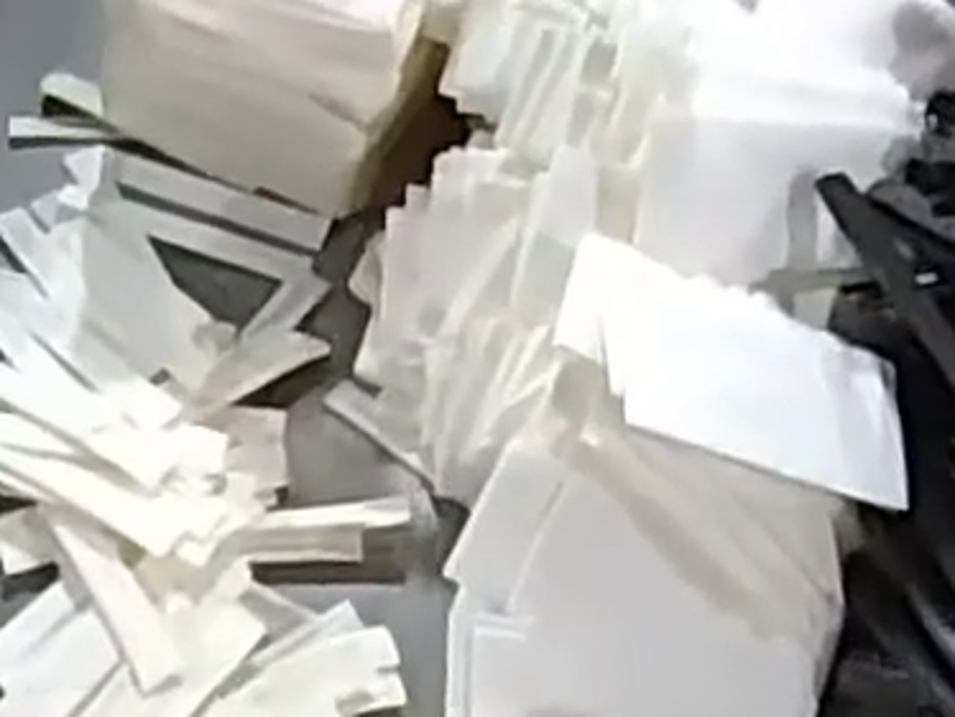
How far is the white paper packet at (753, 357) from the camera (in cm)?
47.0
